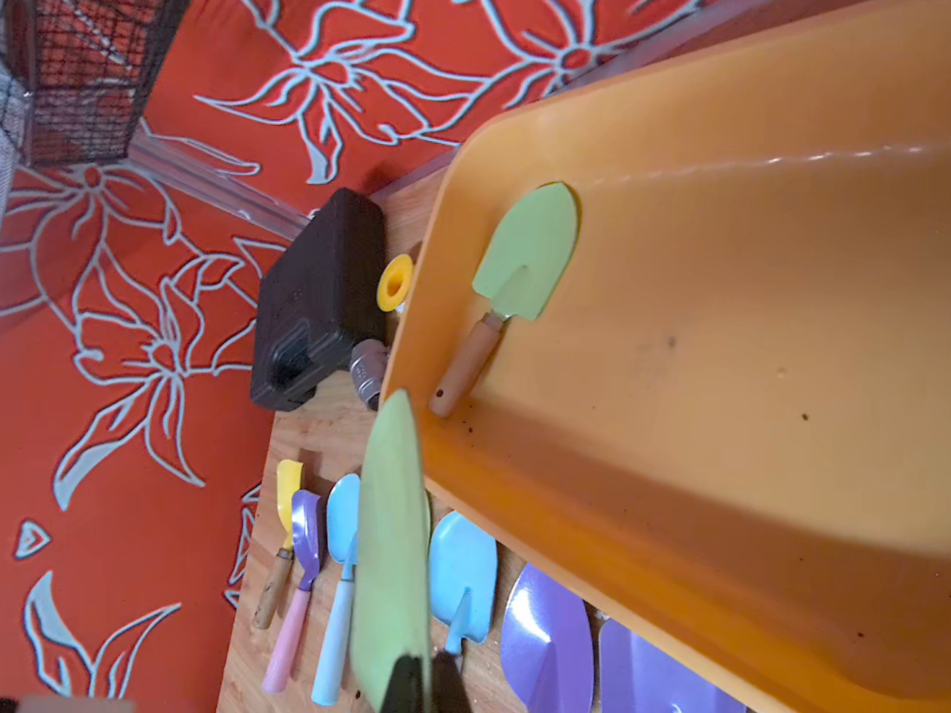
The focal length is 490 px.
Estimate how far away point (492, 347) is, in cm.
39.9
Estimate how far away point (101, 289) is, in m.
0.641
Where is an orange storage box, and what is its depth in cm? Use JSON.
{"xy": [797, 508], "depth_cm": 23.0}
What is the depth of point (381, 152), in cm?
58.3
